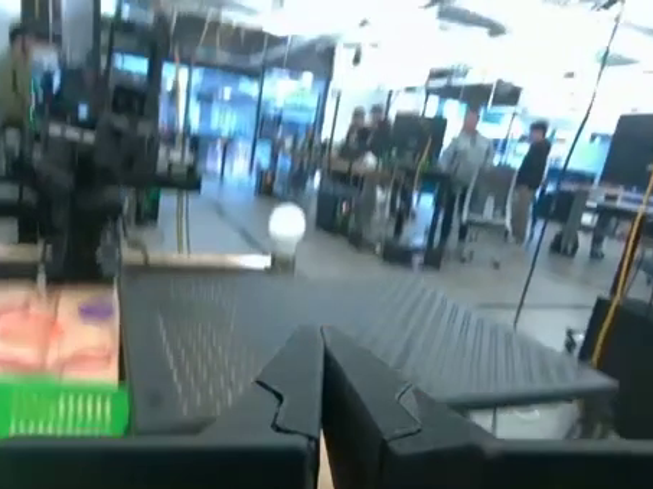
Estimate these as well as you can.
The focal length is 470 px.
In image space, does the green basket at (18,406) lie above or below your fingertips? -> The green basket at (18,406) appears below the fingertips in the photo.
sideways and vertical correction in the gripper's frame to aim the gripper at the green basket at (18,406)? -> Go 21.2 centimetres to the left and 17.1 centimetres down.
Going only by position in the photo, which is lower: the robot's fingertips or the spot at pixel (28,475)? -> The spot at pixel (28,475) is lower in the photo.
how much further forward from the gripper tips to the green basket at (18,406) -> About 19.7 centimetres.
